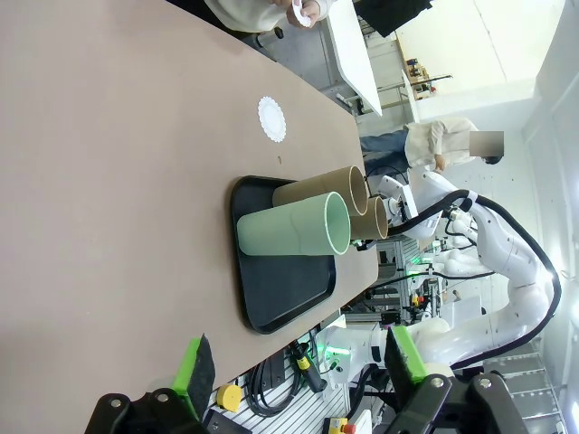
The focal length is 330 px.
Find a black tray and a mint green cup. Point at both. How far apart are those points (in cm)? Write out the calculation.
Black tray: at (282, 287), depth ≈ 59.1 cm
Mint green cup: at (310, 226), depth ≈ 42.0 cm
Gap in the image plane ≈ 12.2 cm
Depth gap = 59.1 − 42.0 = 17.1 cm
Straight-line distance = √(gap in the image plane² + depth gap²) = √(12.2² + 17.1²) = 21.0 cm
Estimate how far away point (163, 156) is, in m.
0.40
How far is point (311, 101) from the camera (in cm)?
82.1
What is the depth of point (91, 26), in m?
0.30
